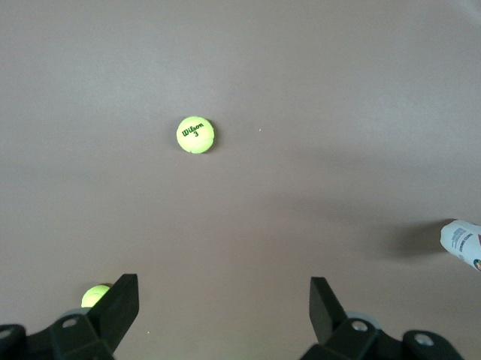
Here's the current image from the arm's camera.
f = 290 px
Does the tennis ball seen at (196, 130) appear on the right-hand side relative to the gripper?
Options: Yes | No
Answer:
No
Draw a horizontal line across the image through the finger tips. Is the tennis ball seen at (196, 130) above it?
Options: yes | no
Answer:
yes
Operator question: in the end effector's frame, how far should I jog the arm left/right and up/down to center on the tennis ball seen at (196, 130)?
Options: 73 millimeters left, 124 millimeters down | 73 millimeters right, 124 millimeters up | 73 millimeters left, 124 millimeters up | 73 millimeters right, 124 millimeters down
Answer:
73 millimeters left, 124 millimeters up
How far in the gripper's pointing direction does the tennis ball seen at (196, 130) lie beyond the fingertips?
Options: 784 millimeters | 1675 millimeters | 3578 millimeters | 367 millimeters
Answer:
367 millimeters
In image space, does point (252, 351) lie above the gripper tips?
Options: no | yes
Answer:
no
